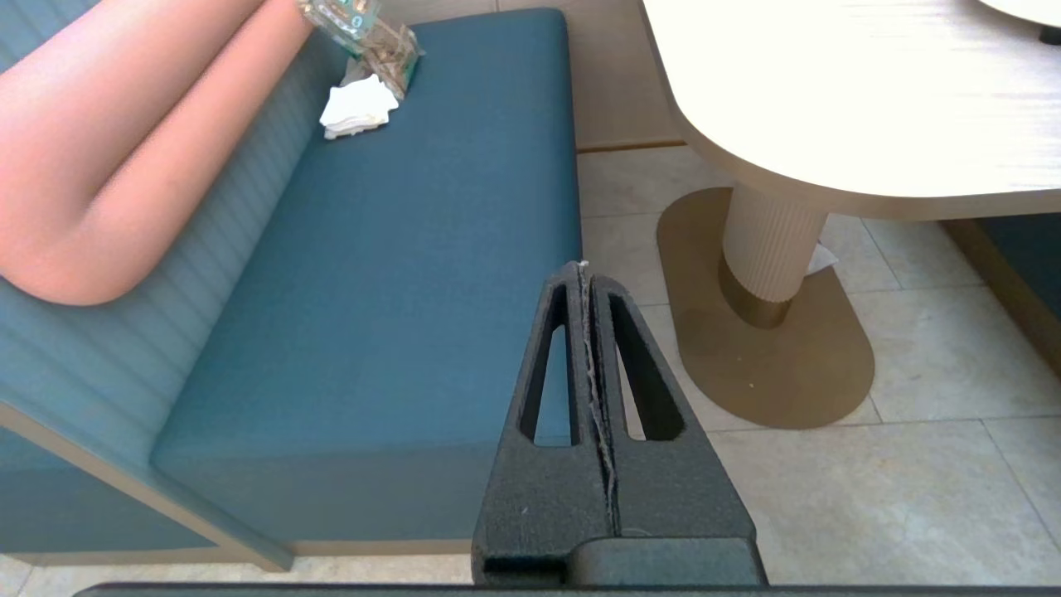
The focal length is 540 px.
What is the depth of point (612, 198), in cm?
150.6
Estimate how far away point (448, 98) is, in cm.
106.7
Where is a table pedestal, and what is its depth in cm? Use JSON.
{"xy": [775, 351], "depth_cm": 112.8}
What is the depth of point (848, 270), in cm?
126.2
